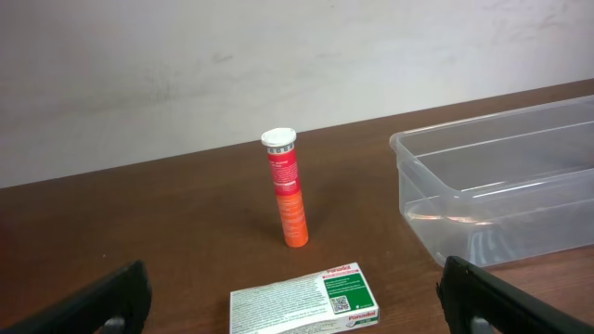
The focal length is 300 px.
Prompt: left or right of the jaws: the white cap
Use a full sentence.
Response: With the gripper as reference, the white cap sits to the left.

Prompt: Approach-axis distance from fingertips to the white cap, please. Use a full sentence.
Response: In the pointing direction, the distance still to close between the jaws and the white cap is 20 centimetres.

